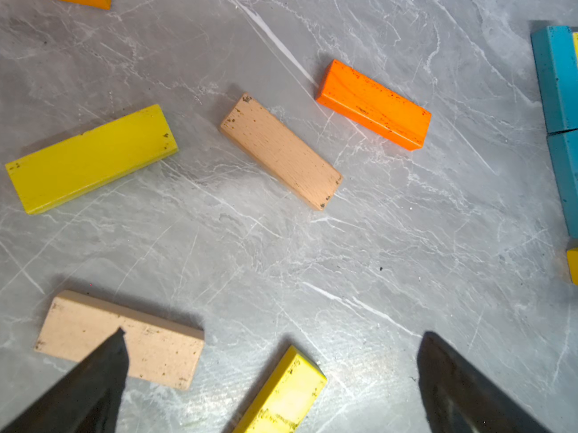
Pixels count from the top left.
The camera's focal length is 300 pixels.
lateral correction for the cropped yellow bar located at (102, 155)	Left
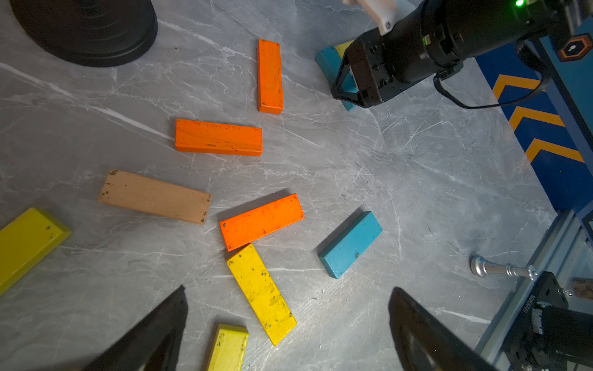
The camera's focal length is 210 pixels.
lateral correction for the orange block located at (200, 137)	Left
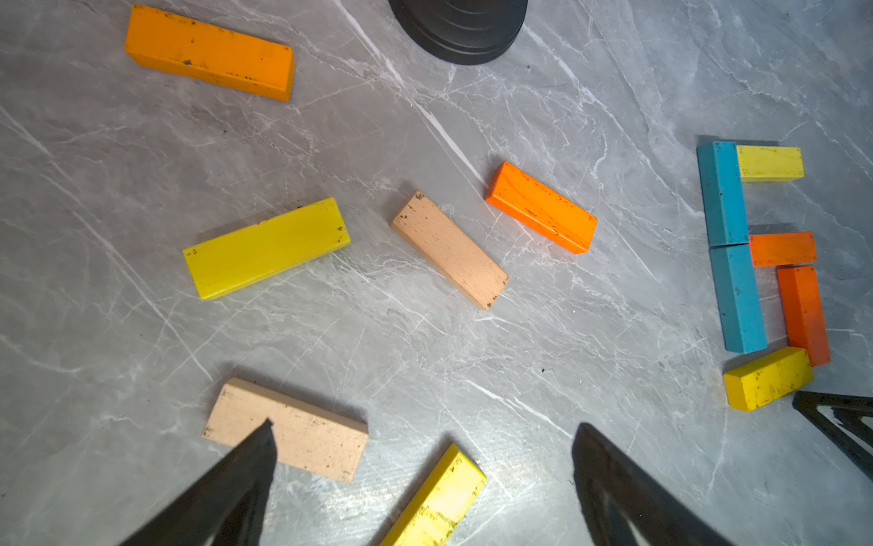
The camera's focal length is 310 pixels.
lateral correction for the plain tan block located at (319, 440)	Left
